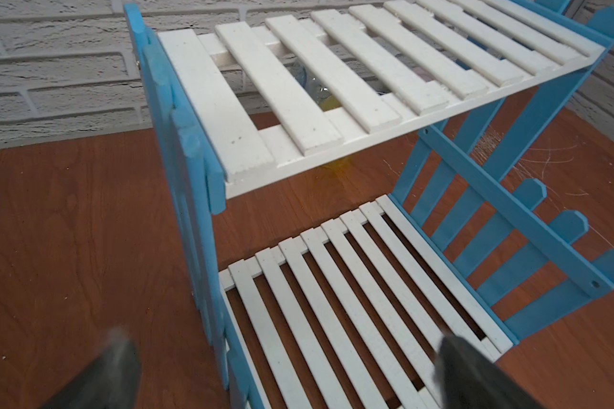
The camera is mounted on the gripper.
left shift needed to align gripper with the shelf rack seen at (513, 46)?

nope

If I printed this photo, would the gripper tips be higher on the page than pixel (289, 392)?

yep

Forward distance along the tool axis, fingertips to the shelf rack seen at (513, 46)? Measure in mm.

about 150 mm

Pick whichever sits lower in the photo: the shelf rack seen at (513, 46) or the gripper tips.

the gripper tips

